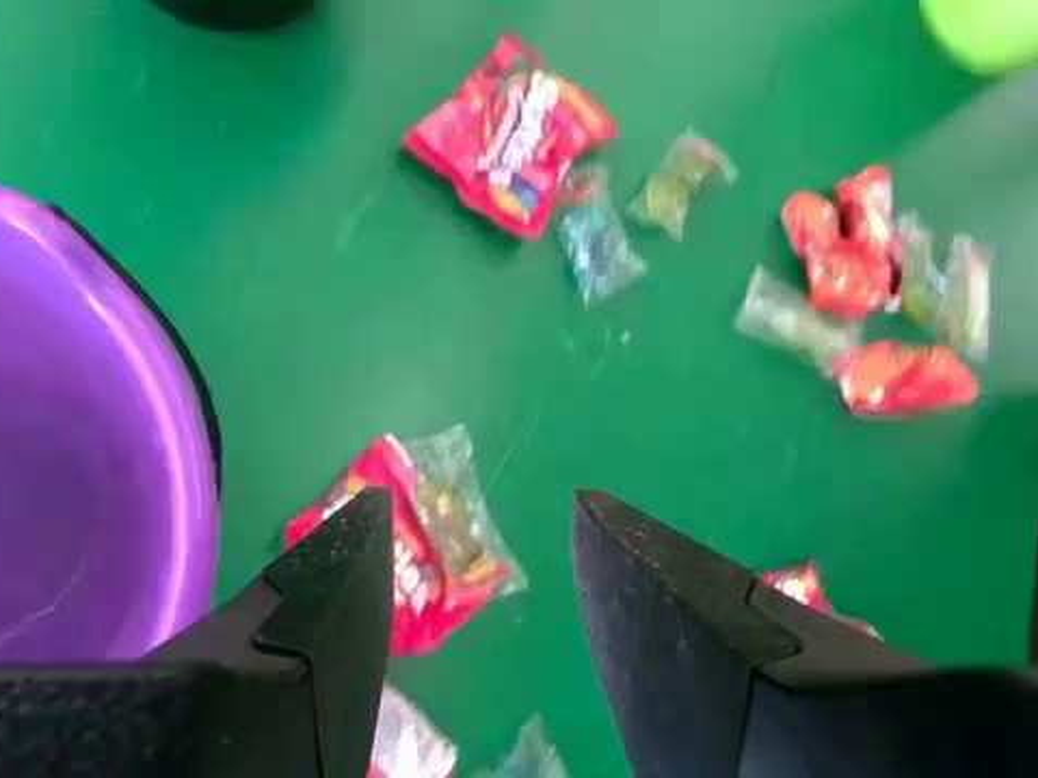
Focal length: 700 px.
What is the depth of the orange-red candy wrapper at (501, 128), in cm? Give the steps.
Physical span ~ 6.7 cm
Opposite edges: (456, 91), (561, 178)
Span in the image = sqrt((561 - 456)**2 + (178 - 91)**2) = 136 px
Distance = focal length * physical span / span in the image = 700 * 6.7 / 136 = 34.5 cm
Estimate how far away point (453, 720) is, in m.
0.299
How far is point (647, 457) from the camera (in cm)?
34.6
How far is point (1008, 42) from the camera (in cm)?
44.0
